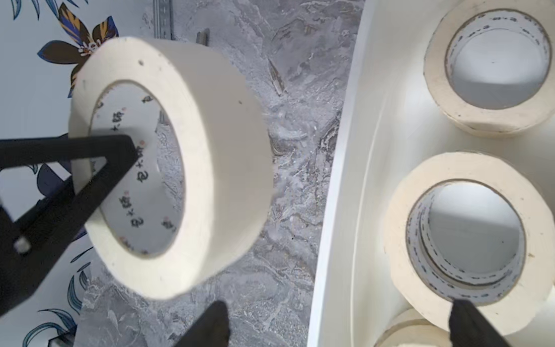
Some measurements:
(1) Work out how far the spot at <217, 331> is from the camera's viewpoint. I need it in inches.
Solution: The range from the camera to the spot at <217, 331> is 3.8 in.
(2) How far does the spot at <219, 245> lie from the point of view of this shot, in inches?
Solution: The spot at <219, 245> is at a depth of 6.7 in.
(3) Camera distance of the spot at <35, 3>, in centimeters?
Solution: Along the camera's viewing axis, the spot at <35, 3> is 55.2 cm out.
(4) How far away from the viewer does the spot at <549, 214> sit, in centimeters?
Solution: The camera sees the spot at <549, 214> at a depth of 19.7 cm.
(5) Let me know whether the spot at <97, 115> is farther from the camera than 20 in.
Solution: No
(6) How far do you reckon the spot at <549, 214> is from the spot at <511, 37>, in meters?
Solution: The distance separating the spot at <549, 214> and the spot at <511, 37> is roughly 0.164 m.
